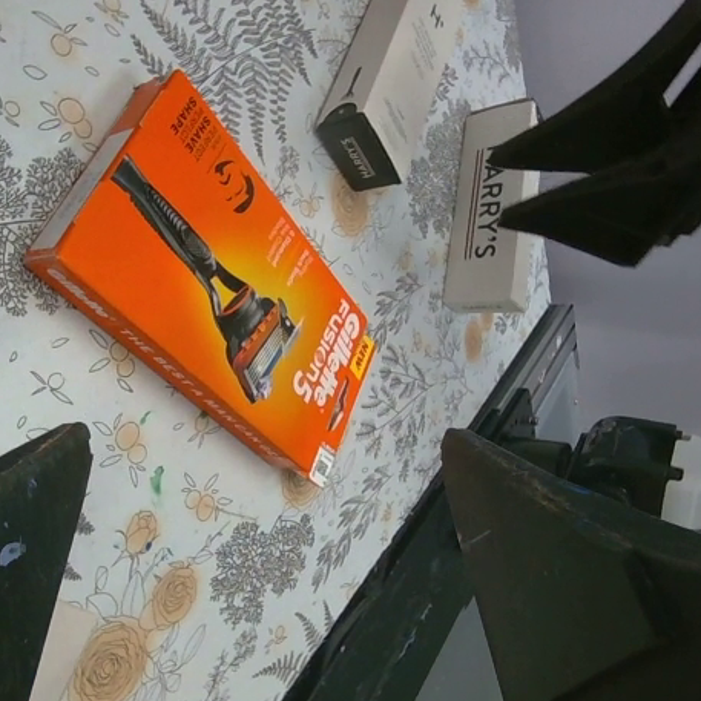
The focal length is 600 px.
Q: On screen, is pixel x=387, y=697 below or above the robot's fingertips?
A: below
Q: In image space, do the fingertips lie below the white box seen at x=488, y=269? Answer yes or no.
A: yes
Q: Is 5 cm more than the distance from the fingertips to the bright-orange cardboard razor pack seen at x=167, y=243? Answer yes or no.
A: no
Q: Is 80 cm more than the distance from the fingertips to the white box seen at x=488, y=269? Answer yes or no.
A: yes
